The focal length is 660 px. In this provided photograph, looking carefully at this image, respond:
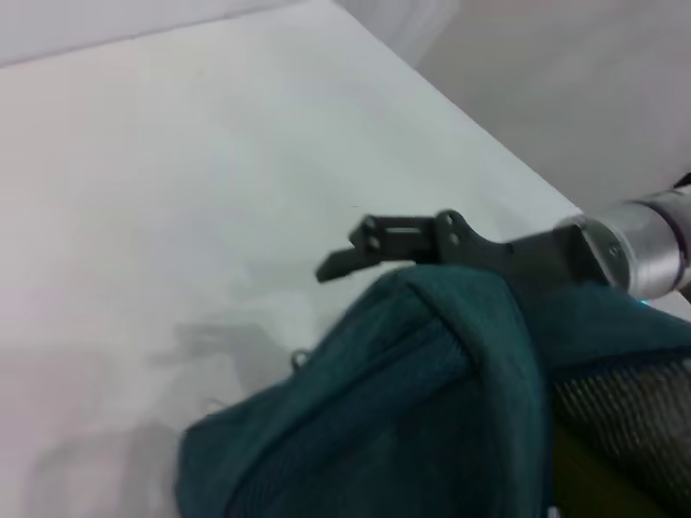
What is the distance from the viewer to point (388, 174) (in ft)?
1.963

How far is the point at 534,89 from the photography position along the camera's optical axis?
1556mm

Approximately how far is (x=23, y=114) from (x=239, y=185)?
0.142 meters

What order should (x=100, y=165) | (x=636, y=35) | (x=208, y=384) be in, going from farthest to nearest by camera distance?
(x=636, y=35) > (x=100, y=165) > (x=208, y=384)

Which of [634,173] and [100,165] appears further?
[634,173]

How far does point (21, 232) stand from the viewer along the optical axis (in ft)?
1.129

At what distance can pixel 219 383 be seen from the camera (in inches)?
13.87

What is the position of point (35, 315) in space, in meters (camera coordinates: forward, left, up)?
(0.319, 0.146, -0.026)

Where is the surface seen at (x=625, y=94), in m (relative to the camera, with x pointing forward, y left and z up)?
(1.500, -0.649, 0.381)

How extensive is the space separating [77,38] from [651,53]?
1337 mm

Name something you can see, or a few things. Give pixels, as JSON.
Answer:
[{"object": "bag", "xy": [411, 410]}]

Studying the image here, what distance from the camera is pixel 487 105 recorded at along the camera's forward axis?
1.611 meters

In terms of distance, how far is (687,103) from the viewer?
1.476 metres

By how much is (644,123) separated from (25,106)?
57.27 inches

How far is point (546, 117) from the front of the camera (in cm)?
158.3

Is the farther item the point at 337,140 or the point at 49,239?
the point at 337,140

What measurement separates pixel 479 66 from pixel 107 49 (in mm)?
1235

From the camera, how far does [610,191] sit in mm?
1645
